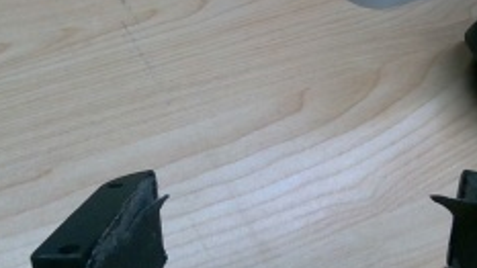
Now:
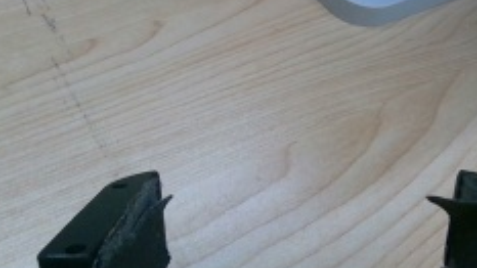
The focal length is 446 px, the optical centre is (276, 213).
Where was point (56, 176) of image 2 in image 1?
[124, 102]
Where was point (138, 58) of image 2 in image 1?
[188, 24]
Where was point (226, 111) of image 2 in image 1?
[255, 64]
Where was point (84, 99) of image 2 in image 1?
[146, 50]
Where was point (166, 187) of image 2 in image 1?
[207, 113]
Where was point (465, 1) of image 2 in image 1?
out of view
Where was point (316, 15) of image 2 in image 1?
out of view
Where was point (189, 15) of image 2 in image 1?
out of view
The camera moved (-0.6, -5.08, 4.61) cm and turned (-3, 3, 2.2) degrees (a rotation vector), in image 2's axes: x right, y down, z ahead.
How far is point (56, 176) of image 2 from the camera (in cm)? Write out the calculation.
In image 1: (124, 102)
Lens distortion: small
With the camera's turn undone = (124, 102) rotated by (3, -3, -2.2) degrees = (90, 81)
Shift in y = 81 - 176 = -95 px
Pixels from centre = 81 - 213 = -132 px
Depth = (focal length * move down - pixels from centre * move ahead) / shift = (446 * (-5.08) - (-132) * 4.61) / (-95) = (-2265.68 - (-608.52)) / (-95) = -1657.16 / (-95) = 17.4 cm
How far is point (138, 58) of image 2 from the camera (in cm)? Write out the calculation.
In image 1: (188, 24)
Lens distortion: small
With the camera's turn undone = (188, 24) rotated by (3, -3, -2.2) degrees = (153, -3)
Shift in y = -3 - 58 = -61 px
Pixels from centre = -3 - 213 = -216 px
Depth = (focal length * move down - pixels from centre * move ahead) / shift = (446 * (-5.08) - (-216) * 4.61) / (-61) = (-2265.68 - (-995.76)) / (-61) = -1269.92 / (-61) = 20.8 cm
